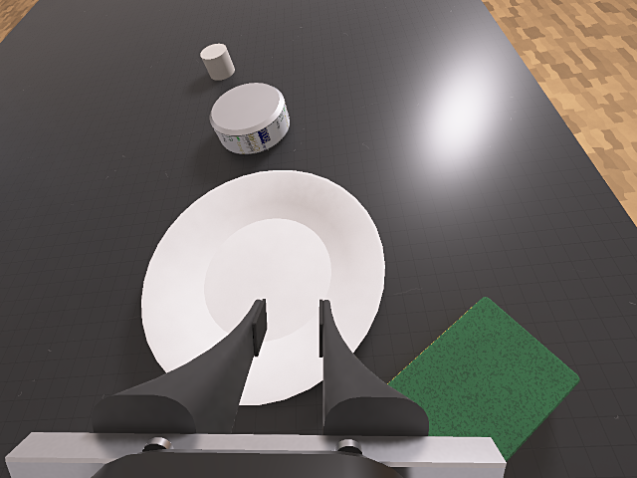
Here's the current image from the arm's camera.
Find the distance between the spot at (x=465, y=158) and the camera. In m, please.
It's roughly 0.284 m from the lens.
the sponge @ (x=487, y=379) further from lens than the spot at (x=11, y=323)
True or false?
False
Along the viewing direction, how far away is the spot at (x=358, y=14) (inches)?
About 17.4 in from the camera.
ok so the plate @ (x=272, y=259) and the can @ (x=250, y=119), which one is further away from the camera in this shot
The can.
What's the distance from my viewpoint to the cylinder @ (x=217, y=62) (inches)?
15.4 in or so.
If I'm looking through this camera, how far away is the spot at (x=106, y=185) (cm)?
Close to 33.9 cm.
